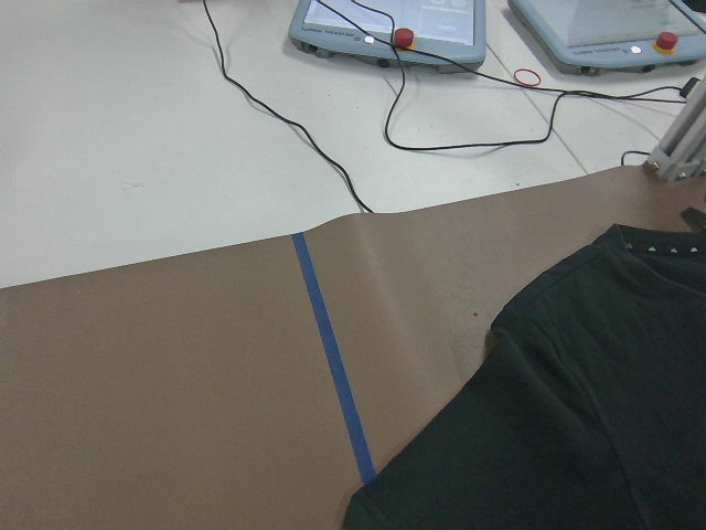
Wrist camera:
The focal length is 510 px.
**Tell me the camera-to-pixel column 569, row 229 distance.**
47 centimetres

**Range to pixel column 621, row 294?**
43 centimetres

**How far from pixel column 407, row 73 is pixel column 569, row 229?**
41 centimetres

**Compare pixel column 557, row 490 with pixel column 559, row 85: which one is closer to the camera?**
pixel column 557, row 490

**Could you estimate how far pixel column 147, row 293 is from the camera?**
41 centimetres

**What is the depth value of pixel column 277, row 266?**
43 centimetres

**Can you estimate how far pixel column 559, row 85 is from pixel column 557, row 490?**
64 centimetres

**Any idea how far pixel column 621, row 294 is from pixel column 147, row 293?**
39 centimetres

